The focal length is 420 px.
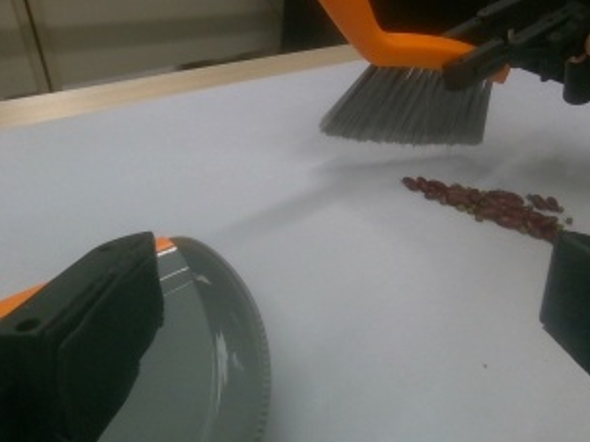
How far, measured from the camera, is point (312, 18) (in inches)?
57.96

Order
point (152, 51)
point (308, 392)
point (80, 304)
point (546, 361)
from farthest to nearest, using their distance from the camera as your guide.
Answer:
point (152, 51) → point (546, 361) → point (308, 392) → point (80, 304)

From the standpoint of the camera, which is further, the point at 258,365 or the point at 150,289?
the point at 258,365

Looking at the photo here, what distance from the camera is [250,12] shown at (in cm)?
159.5

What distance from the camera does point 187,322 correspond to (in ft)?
0.651

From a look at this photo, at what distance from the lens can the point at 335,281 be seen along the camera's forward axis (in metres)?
0.230

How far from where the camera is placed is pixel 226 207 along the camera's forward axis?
27.1 cm

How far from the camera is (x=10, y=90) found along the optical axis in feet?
4.054

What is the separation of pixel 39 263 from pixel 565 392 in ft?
0.870

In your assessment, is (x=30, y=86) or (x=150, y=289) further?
(x=30, y=86)

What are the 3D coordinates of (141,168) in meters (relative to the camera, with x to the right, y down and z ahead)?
(-0.107, -0.037, 0.295)

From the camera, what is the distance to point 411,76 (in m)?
0.289

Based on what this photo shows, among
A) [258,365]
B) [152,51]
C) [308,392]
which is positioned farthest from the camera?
[152,51]

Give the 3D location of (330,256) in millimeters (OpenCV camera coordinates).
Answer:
(21, 20, 245)

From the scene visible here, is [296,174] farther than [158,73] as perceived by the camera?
No

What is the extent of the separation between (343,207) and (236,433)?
0.536 feet

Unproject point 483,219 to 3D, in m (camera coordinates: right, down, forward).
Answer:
(0.131, -0.001, 0.288)

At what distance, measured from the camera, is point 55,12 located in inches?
48.36

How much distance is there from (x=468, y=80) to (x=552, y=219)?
11.7 centimetres

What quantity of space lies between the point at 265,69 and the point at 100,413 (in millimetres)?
507

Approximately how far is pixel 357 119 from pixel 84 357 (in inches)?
10.44

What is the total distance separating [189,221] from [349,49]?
0.465 meters

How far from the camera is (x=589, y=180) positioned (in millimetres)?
348
